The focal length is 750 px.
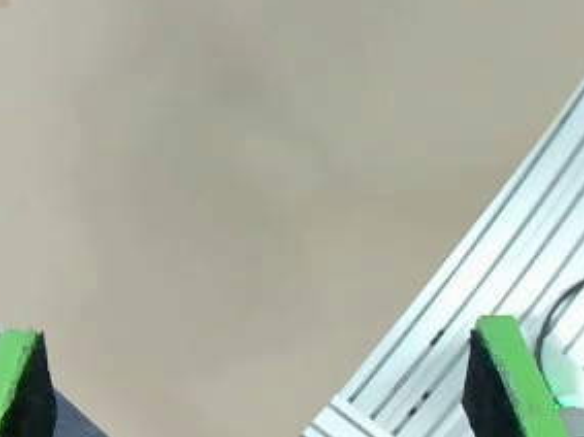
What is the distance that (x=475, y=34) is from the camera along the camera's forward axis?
24.82 inches

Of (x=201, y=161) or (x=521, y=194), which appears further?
(x=521, y=194)

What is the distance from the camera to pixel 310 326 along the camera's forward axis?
2.151 feet

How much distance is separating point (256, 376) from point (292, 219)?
0.474 feet

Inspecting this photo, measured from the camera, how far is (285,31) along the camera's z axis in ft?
2.149

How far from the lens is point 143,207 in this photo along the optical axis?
26.66 inches

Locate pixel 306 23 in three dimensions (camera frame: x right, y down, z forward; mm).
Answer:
(13, -173, 652)

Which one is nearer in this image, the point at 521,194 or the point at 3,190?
the point at 3,190

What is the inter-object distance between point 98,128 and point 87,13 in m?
0.114

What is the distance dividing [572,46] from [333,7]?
0.712 feet

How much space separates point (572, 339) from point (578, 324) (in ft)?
0.054

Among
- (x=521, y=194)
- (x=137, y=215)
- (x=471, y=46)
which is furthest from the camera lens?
(x=521, y=194)

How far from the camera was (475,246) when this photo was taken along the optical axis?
77.1 centimetres

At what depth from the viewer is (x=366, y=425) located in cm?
79.2

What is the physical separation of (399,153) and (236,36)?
0.593 ft

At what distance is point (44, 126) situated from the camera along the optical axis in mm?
691

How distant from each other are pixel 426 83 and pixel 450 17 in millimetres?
63

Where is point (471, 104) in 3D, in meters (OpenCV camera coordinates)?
(0.156, -0.097, 0.632)

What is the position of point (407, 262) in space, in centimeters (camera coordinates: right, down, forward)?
(9.9, 3.9, 64.2)

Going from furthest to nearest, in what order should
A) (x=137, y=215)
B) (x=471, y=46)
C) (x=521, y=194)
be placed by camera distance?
(x=521, y=194) → (x=137, y=215) → (x=471, y=46)

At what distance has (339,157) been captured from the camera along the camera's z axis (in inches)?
25.59

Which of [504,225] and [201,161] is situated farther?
[504,225]

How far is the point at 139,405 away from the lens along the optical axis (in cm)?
68.0
